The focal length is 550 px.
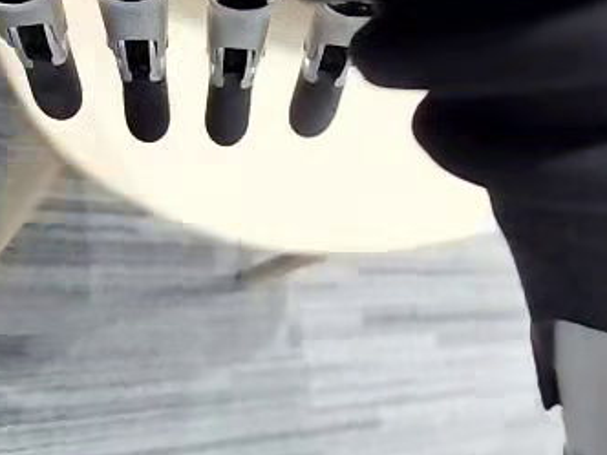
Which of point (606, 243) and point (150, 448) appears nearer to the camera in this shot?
point (606, 243)

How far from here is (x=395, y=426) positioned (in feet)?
2.687

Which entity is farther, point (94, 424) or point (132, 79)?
point (94, 424)

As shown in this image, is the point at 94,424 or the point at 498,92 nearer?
the point at 498,92

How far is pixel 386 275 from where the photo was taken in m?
0.864

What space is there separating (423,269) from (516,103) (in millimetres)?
858

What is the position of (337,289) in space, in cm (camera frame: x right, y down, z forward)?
(4.7, 9.1, 81.5)

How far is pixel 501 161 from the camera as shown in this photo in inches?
2.60

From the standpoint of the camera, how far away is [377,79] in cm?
6.9

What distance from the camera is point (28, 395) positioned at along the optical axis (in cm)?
58.8

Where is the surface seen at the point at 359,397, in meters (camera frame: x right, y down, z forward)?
(0.076, 0.240, 0.800)

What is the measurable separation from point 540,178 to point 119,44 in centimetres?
11.2

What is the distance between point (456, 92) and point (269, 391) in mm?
714

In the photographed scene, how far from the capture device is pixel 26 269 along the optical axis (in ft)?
1.987

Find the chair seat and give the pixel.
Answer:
(260, 174)

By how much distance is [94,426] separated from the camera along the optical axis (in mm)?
618

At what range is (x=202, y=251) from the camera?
0.723 m

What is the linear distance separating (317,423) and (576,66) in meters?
0.764
